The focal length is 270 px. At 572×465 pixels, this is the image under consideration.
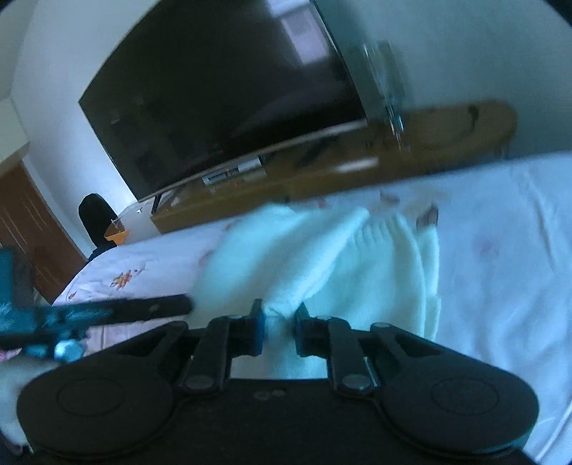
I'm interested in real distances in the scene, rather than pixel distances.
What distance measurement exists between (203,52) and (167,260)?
0.661m

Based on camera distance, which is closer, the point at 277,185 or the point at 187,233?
the point at 187,233

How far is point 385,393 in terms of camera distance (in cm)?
5.0

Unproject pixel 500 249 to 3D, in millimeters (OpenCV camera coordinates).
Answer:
(196, 4, 177)

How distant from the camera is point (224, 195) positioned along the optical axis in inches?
35.00

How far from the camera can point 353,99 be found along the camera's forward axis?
627mm

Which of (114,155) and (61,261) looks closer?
(114,155)

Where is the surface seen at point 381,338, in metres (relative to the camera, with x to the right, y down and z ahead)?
(0.032, 0.030, 0.078)

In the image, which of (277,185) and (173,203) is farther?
(173,203)

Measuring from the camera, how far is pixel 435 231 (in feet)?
0.719

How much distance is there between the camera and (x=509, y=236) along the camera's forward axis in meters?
0.180

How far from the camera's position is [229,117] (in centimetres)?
78.7

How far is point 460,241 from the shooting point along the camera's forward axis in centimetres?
20.8

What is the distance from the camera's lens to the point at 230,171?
952mm

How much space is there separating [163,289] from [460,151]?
2.155 feet

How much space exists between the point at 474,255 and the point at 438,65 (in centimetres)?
83.1

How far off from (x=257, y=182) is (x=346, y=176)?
0.311 meters
